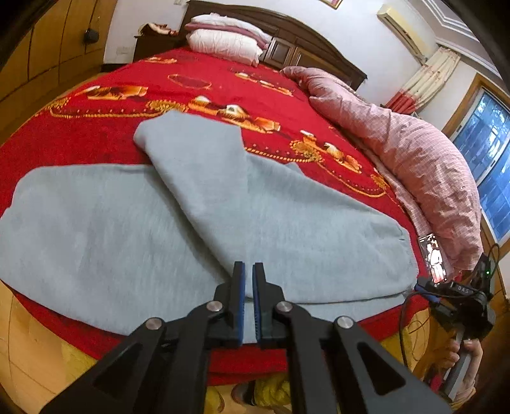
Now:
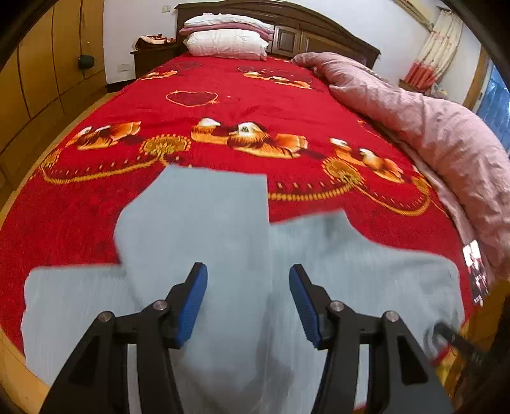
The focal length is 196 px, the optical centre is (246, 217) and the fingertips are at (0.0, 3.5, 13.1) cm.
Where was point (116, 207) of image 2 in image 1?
[123, 135]
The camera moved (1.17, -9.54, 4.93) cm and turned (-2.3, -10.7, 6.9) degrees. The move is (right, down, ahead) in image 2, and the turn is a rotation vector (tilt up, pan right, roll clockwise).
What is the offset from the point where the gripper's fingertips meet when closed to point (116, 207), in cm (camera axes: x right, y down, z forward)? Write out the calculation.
In image 1: (123, 135)
Lens distortion: too large to triangulate
Estimated depth ~ 19.6 cm
Right of the camera ~ -15.6 cm
Down from the camera ~ -1.1 cm
From the fingertips = (right, down, depth) - fingertips = (-15.6, -1.1, 19.6) - (0.0, 3.5, 13.1) = (-15.6, -4.6, 6.5) cm
Would the fingertips close on that exact spot? no
